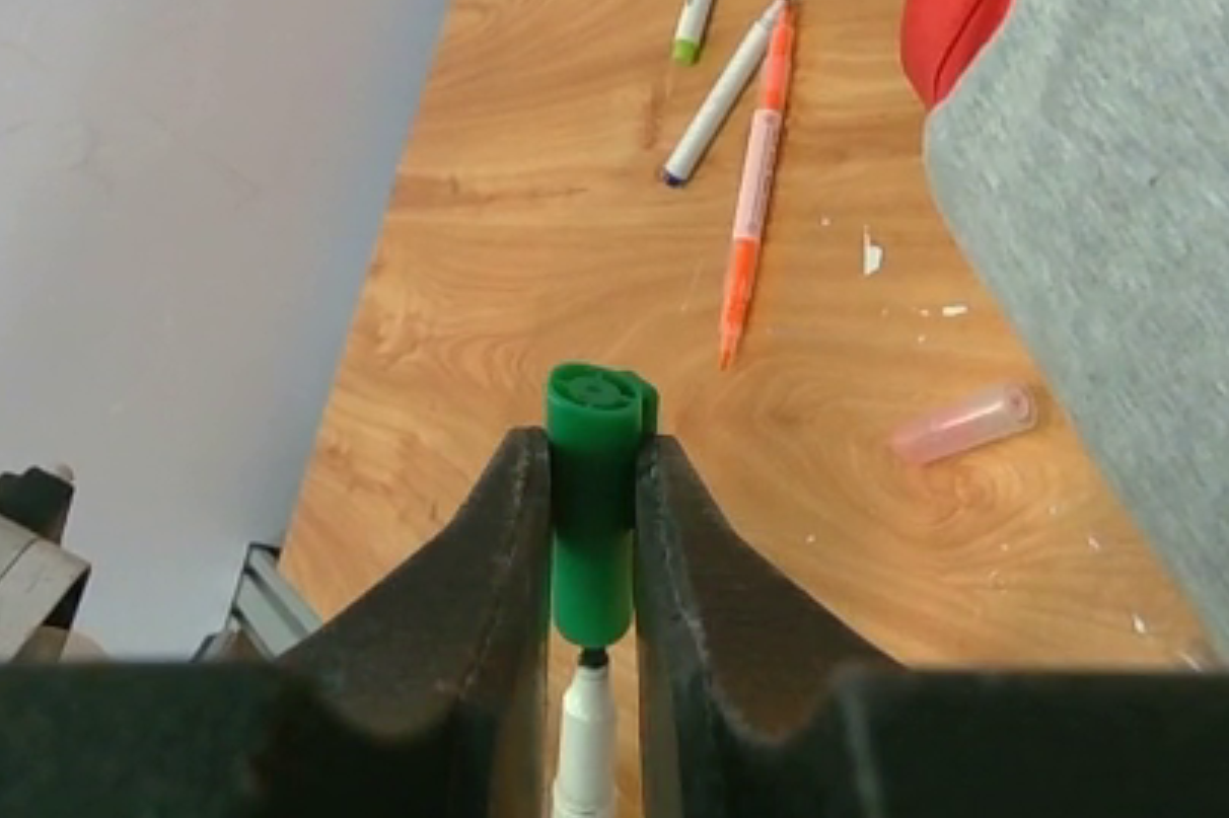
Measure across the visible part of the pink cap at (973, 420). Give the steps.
Actual size ~ 3.9 cm
Opposite edges: (896, 449), (1033, 399)
Size in the image = sqrt((1033 - 896)**2 + (449 - 399)**2) = 146 px
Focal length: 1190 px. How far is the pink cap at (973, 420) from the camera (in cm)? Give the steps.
Depth = focal length * actual size / size in the image = 1190 * 3.9 / 146 = 31.8 cm
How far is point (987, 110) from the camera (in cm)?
28.6
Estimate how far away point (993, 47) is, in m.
0.287
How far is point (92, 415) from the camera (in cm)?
75.9
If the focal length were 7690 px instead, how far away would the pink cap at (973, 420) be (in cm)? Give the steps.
Depth = focal length * actual size / size in the image = 7690 * 3.9 / 146 = 205.4 cm
